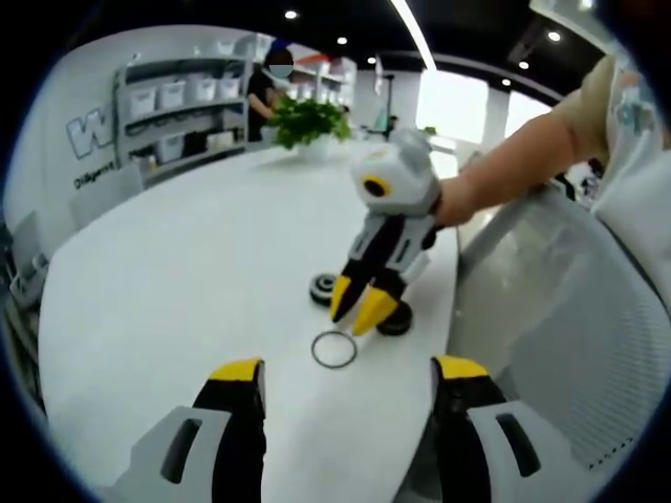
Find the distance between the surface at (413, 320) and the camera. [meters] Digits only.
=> 0.247
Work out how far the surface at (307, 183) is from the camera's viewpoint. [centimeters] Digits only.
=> 64.1
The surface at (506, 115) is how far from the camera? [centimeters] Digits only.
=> 311.4
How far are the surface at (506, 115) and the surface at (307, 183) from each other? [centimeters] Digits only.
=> 524.8
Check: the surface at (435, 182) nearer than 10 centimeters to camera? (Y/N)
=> N
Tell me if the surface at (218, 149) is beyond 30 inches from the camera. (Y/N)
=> Y
